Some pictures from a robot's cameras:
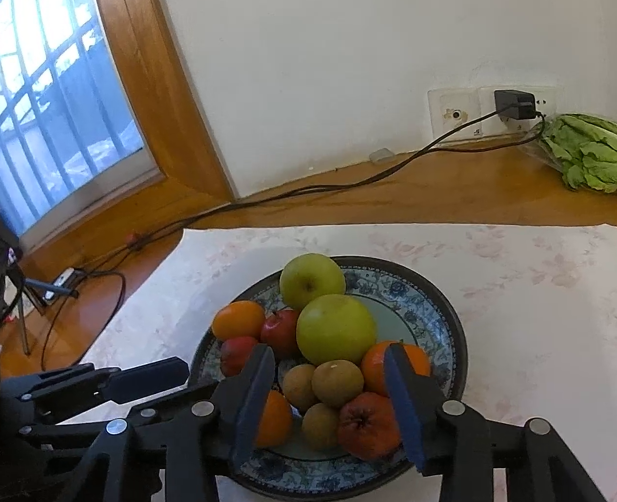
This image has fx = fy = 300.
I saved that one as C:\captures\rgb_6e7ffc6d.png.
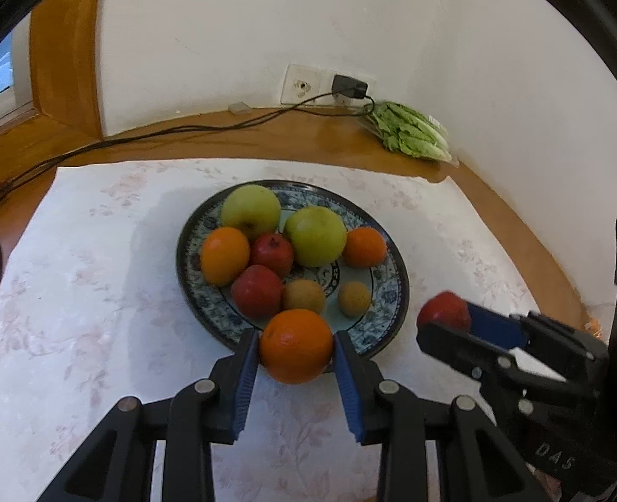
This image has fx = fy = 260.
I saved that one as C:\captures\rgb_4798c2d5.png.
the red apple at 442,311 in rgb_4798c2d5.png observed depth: 12.6 cm
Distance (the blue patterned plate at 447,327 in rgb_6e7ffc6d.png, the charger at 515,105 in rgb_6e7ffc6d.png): 36.8 cm
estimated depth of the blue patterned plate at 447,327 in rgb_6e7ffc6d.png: 16.0 cm
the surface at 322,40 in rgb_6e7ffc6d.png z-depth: 35.3 cm
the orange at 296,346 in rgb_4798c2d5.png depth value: 10.3 cm
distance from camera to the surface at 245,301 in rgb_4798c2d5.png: 14.1 cm
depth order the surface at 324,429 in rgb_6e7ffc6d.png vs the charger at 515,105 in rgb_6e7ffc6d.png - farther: the charger at 515,105 in rgb_6e7ffc6d.png
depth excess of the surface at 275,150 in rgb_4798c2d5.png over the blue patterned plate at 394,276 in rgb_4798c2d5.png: 13.3 cm
